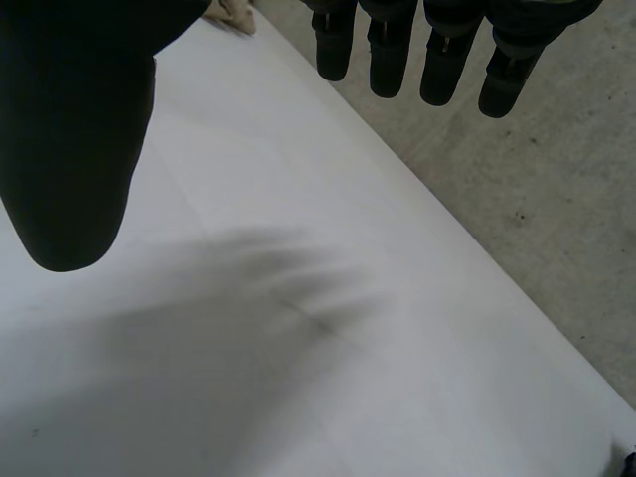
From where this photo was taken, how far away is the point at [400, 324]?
284 millimetres.
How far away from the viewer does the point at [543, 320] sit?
562 millimetres.
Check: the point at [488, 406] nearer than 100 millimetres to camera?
No.
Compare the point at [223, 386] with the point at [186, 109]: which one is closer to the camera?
The point at [223, 386].
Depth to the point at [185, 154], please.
265 millimetres.
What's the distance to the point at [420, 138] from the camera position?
708 millimetres.
